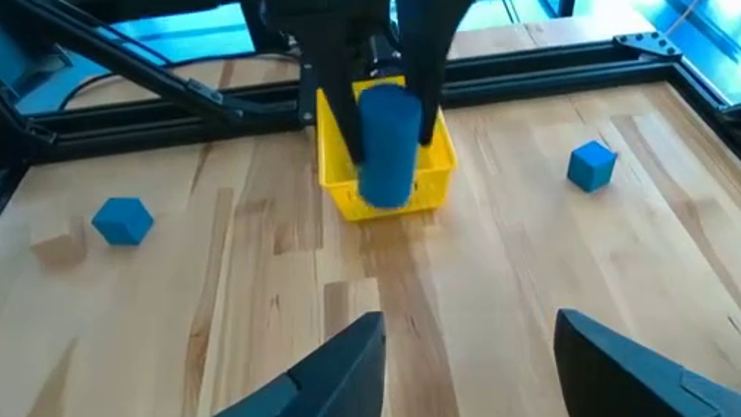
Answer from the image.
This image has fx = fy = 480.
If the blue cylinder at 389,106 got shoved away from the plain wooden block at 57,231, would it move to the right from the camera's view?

Yes.

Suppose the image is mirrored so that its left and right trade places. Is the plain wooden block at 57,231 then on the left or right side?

Right.

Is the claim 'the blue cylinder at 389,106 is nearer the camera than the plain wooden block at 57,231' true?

Yes.

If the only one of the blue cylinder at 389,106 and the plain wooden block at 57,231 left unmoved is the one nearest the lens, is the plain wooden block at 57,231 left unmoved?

No.

